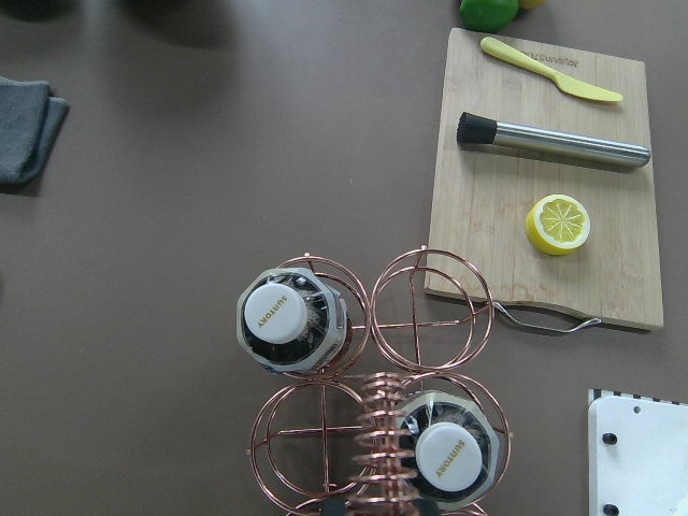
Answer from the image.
Roughly how far is point x=569, y=218 from point x=85, y=220 in the actual scene?
a: 9.5 in b: 19.1 in c: 27.1 in d: 13.4 in
b
What distance is point x=525, y=181 from the camera at?
a: 4.7 in b: 21.3 in c: 10.0 in
b
how far behind point x=291, y=419, depth-wise, is point x=124, y=81?
a: 8.2 in b: 4.1 in
b
